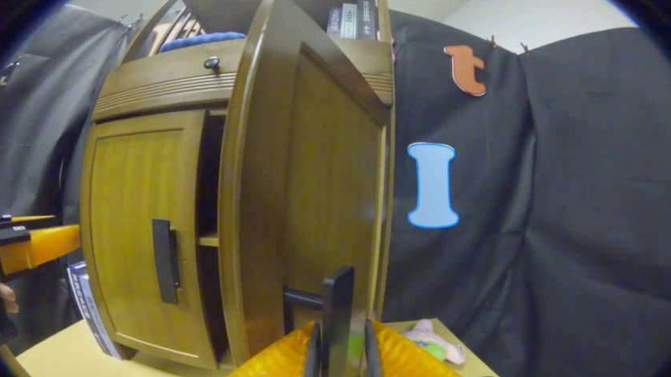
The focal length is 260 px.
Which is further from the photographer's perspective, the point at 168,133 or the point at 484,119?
the point at 484,119

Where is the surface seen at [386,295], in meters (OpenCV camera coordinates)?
(0.168, 0.397, 0.764)

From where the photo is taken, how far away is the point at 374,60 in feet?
1.231

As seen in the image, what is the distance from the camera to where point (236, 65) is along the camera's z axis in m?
0.357

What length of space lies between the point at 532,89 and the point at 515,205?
0.637 meters

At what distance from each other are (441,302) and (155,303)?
0.881 meters

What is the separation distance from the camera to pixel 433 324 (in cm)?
70.9

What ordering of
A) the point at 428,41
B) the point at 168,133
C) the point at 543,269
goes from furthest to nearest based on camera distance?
the point at 428,41 → the point at 543,269 → the point at 168,133

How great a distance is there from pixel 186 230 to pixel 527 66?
1481 millimetres

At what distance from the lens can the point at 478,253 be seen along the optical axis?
809 millimetres

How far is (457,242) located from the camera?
796 millimetres

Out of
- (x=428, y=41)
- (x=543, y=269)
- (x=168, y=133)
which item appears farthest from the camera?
(x=428, y=41)

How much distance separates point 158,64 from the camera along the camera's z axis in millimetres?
339

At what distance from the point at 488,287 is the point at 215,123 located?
3.505 feet

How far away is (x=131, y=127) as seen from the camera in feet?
1.093

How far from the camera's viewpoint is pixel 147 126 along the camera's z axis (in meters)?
0.338

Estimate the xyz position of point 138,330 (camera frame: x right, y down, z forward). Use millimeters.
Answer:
(-396, 296, 314)

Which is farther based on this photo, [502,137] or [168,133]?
[502,137]

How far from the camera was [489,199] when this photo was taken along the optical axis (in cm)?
81.3

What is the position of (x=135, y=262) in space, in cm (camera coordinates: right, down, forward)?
(-34.7, 13.0, 32.4)

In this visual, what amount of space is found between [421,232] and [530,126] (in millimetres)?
750

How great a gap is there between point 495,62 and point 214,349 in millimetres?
1490
